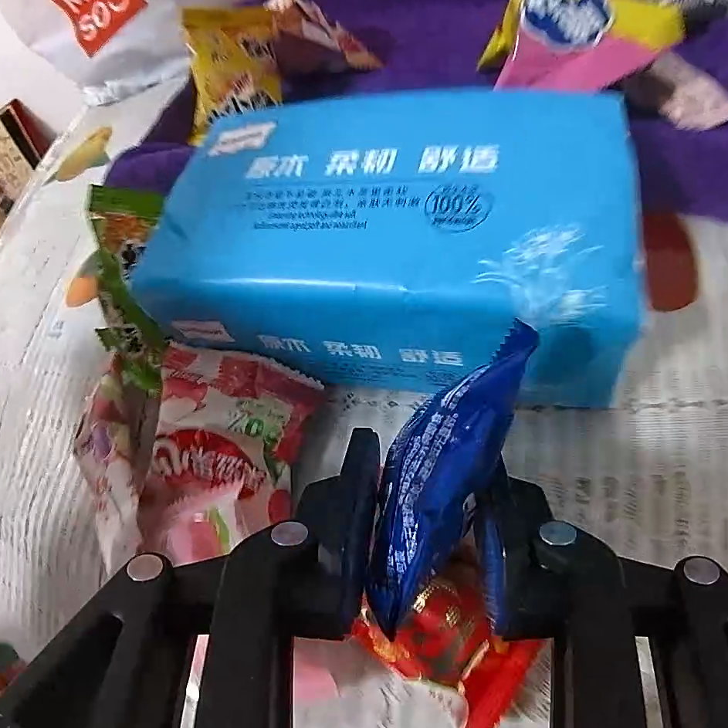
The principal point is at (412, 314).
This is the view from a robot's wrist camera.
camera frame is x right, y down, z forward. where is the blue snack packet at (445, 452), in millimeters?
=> (4, 25, 90)
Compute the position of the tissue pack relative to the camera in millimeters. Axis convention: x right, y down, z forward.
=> (-16, -20, 117)
